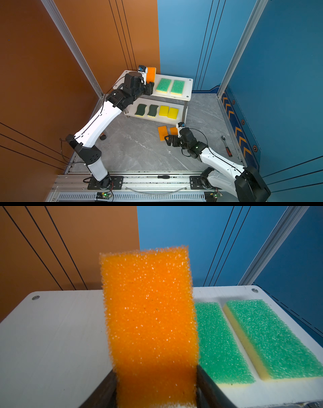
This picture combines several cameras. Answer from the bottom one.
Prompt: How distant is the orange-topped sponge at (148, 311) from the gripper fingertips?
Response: approx. 4.9 centimetres

